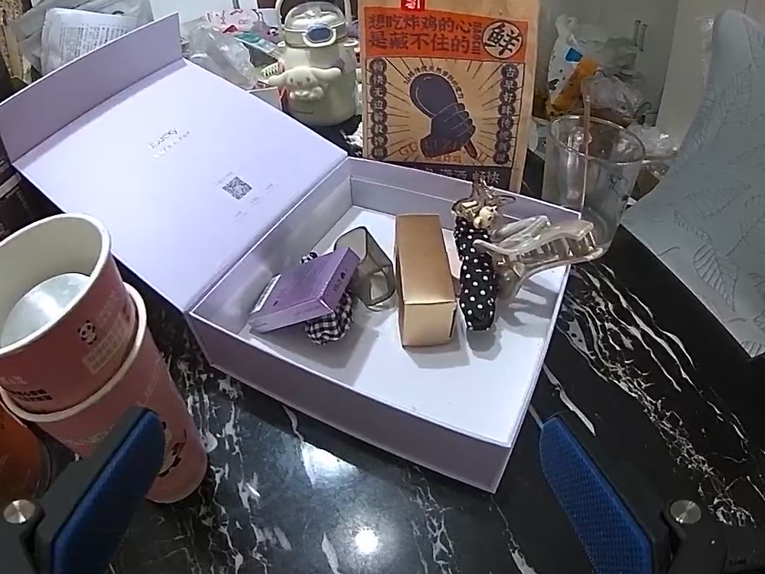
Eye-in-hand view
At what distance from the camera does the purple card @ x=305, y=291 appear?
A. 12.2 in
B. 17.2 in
A. 12.2 in
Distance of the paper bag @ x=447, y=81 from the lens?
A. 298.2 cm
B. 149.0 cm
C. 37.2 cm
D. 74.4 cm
C. 37.2 cm
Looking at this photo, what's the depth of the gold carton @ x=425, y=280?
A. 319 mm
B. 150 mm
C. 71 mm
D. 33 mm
A. 319 mm
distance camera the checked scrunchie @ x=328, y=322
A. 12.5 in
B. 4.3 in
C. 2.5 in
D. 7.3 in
A. 12.5 in
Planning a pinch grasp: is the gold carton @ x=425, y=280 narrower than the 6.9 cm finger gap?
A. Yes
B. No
A. Yes
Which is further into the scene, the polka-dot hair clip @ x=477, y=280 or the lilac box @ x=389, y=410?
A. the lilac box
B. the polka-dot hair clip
B. the polka-dot hair clip
